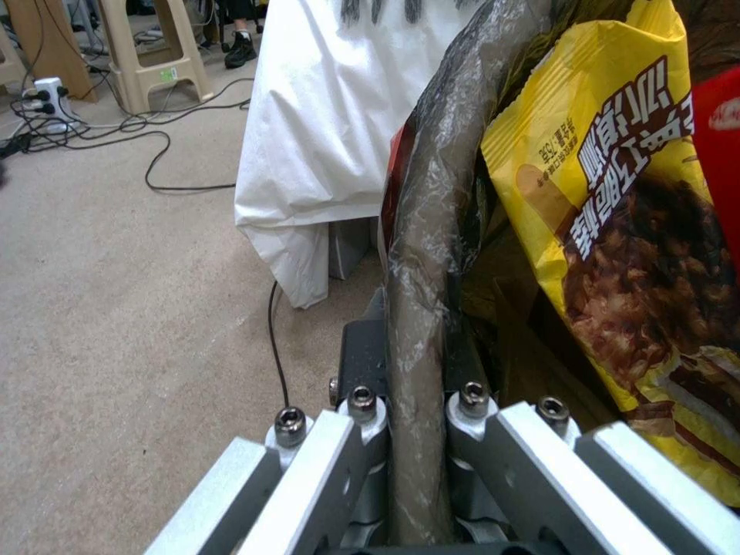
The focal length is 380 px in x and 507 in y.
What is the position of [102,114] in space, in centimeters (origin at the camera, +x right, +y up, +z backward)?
(-99.9, 46.4, -138.9)

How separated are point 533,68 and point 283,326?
0.529 metres

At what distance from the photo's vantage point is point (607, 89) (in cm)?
12.7

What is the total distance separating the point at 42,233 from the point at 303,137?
858 millimetres

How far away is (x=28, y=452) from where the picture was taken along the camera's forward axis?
19.74 inches

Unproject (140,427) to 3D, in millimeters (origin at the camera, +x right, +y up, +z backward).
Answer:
(-315, -152, -512)

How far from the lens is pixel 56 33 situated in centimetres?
142.6

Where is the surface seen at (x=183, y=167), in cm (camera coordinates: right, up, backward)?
(-53.1, 24.0, -106.6)

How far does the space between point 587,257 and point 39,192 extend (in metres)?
1.328

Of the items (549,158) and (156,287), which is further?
(156,287)

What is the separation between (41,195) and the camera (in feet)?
3.286

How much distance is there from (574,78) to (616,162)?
0.027 metres

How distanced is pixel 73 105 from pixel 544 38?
1.894 metres

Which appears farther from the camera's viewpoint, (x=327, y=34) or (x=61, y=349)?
(x=61, y=349)

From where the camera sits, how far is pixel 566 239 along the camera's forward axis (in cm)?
14.1

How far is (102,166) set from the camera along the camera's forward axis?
1089 millimetres

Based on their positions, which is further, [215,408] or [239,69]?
[239,69]

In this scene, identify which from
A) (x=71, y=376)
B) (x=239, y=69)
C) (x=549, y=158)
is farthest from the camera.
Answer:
(x=239, y=69)

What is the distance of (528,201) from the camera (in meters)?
0.136

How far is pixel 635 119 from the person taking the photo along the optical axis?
12.7 cm

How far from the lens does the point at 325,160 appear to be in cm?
39.6

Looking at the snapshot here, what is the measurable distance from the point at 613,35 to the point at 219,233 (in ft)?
2.622

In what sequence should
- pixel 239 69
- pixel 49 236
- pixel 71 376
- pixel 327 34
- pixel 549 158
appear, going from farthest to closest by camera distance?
pixel 239 69, pixel 49 236, pixel 71 376, pixel 327 34, pixel 549 158
